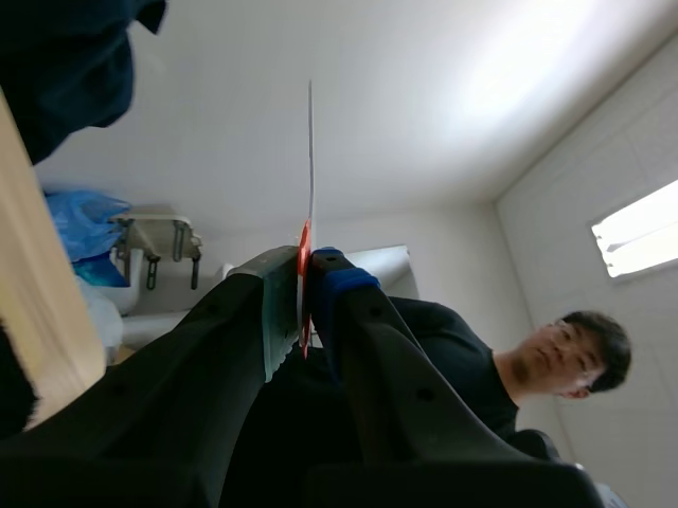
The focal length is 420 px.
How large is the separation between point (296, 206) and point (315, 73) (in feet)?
3.34

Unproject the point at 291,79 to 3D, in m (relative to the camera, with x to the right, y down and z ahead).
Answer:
(-0.175, -0.557, 1.339)

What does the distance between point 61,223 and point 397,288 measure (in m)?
1.95

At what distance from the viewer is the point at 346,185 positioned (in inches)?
84.36

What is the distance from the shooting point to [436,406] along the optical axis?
63 mm

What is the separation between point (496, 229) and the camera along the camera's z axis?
2.68 m

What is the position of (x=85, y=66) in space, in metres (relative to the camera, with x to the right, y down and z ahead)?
(-0.303, -0.216, 0.476)

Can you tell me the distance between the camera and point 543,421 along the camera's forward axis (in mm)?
2396

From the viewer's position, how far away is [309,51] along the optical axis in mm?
1235

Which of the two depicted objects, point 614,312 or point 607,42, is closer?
point 607,42

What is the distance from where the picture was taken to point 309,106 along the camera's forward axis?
1.42 metres

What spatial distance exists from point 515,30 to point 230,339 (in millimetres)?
1509

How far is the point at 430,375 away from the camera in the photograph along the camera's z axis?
69 millimetres

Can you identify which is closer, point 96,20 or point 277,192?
point 96,20

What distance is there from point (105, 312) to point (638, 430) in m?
2.54

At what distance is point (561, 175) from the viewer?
2.06m

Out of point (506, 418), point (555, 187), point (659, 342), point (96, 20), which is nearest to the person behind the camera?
point (96, 20)

